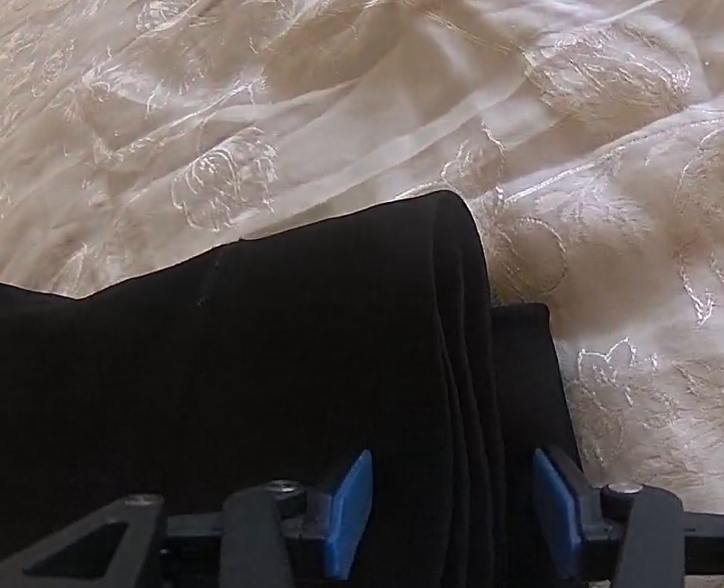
Can you tell how far the embroidered bedspread seen at x=696, y=84 is from the camera? about 0.187 m
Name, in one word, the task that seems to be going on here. Folding
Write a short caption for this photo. Gripper over folded black fabric
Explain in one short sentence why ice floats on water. Ice floats because it is less dense than liquid water.
Checking: how far is point x=69, y=417 from point x=348, y=59? about 0.188 m
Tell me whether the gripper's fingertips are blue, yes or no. Yes, they are blue.
